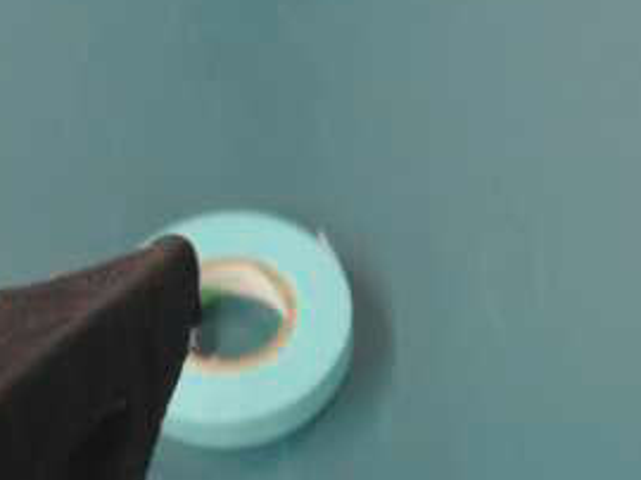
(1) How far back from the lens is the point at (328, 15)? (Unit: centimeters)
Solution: 40.2 centimetres
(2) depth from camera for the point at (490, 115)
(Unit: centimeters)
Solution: 38.0 centimetres
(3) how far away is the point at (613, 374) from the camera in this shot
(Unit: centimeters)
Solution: 33.5 centimetres
